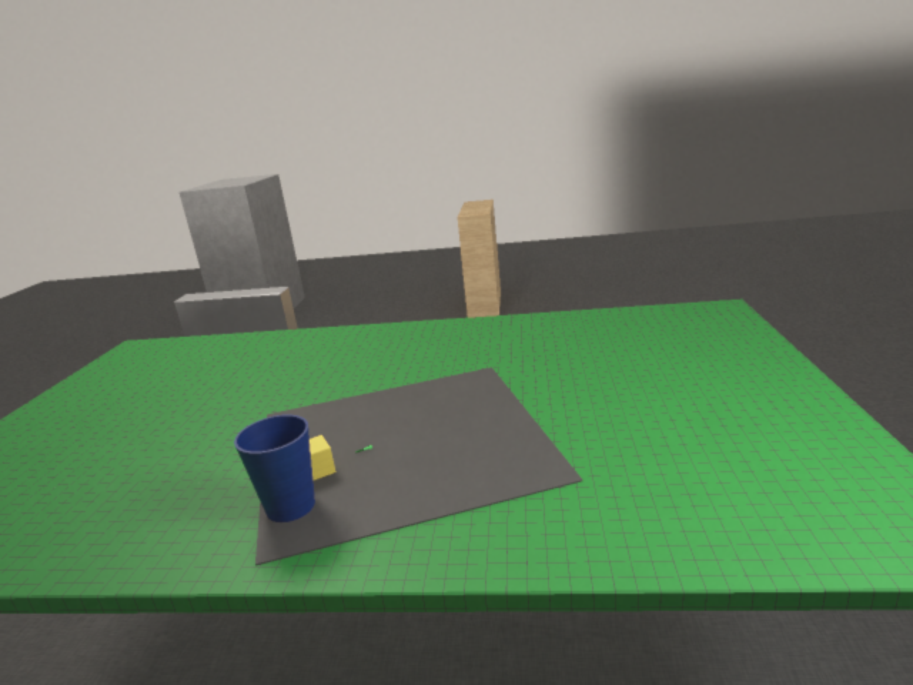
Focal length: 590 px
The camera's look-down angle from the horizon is 22 degrees.
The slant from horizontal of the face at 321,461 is 90 degrees.
